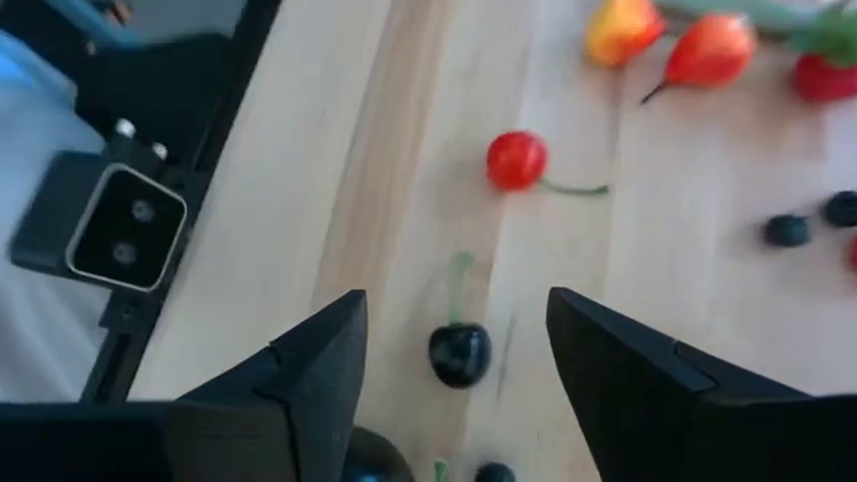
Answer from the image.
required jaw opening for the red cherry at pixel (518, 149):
2.4 cm.
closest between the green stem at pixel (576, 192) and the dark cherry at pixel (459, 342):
The dark cherry.
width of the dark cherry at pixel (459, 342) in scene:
2.3 cm.
